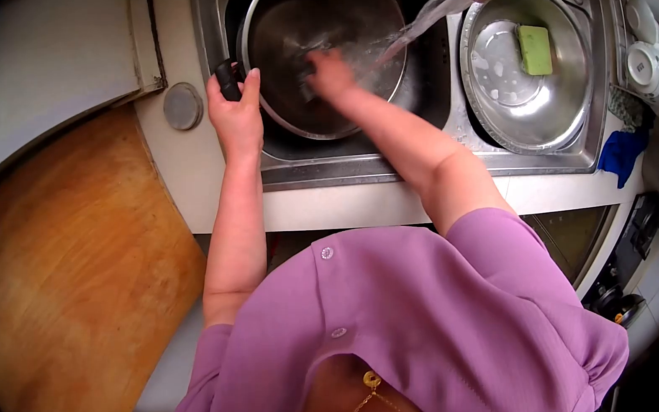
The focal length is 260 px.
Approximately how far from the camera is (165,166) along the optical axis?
1.422 ft

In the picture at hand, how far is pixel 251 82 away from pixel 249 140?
7.6cm

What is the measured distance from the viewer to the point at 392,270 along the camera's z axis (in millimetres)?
206

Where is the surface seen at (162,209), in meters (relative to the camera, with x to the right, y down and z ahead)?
(-0.345, 0.008, 0.448)

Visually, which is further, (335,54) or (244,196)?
(335,54)

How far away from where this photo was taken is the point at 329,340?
0.208 metres

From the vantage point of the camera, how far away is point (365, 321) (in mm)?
214

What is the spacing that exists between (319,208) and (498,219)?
1.000 ft

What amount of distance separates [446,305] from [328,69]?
39.2 cm

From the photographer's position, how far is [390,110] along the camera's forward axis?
0.336 meters

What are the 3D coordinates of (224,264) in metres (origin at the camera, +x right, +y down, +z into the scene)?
(-0.143, 0.079, 0.322)

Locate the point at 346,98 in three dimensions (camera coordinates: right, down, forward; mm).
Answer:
(27, -169, 378)

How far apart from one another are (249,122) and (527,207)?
51.7cm

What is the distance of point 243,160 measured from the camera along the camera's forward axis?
0.302m

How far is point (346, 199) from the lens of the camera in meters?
0.434

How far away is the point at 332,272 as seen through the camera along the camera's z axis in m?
0.263

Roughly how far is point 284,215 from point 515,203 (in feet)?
1.454

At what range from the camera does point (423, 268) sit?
0.185m

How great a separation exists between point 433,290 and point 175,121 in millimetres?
443
